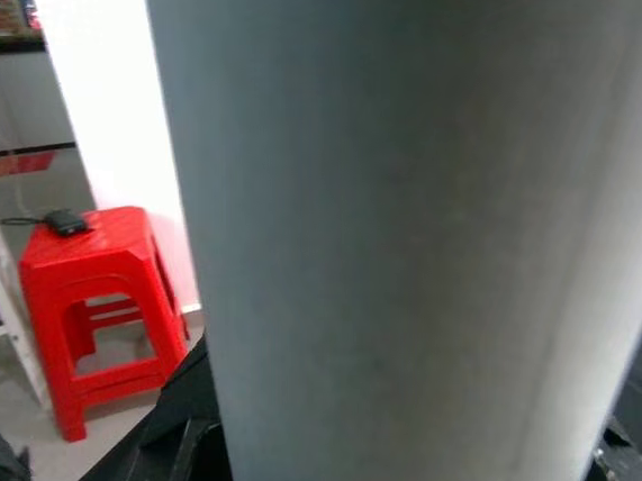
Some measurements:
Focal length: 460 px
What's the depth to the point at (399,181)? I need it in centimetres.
3.9 centimetres

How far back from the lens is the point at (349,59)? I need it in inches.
1.4 inches

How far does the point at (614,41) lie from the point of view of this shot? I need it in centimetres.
3.6 centimetres

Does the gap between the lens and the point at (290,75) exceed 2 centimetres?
yes

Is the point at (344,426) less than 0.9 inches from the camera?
no

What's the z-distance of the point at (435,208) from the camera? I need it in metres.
0.040 metres

